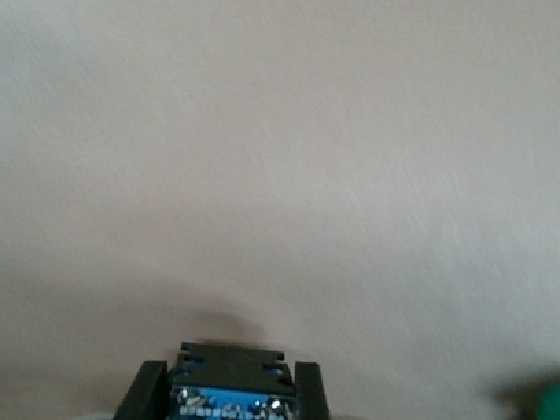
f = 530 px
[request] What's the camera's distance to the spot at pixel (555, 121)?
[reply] 18.6 centimetres.
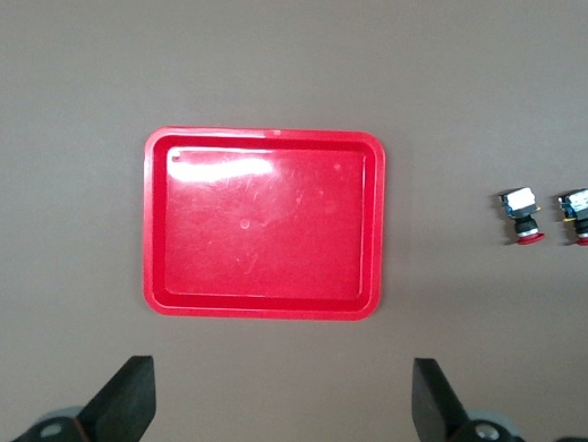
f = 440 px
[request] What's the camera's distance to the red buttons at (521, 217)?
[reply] 60.9 centimetres.
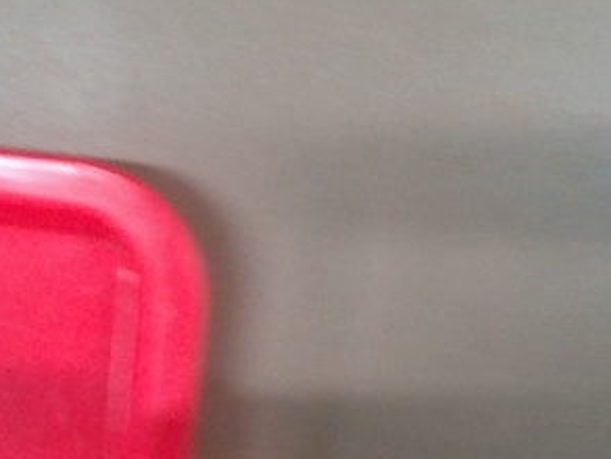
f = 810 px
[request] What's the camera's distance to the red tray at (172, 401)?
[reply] 22.2 centimetres.
